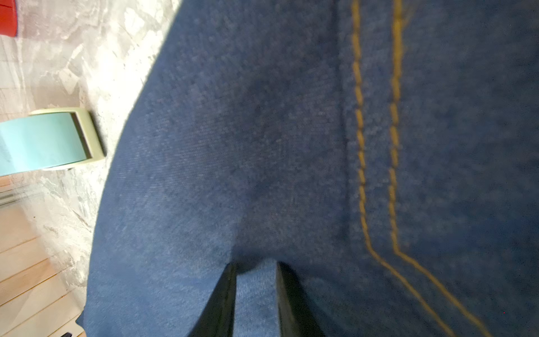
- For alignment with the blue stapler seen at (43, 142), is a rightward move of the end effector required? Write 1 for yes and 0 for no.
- 0
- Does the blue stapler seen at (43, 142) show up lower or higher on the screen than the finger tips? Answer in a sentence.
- In the picture, the blue stapler seen at (43, 142) appears higher than the finger tips.
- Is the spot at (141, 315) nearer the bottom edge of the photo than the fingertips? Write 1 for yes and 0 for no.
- 1.
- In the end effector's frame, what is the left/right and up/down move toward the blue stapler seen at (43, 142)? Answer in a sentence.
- To line the gripper up with the blue stapler seen at (43, 142) in its own frame, it should move 15.0 cm left and 4.4 cm up.
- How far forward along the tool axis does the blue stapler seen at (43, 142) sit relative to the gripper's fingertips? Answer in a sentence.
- The blue stapler seen at (43, 142) lies ahead of the gripper tips, along the gripper axis, by 5.9 cm.
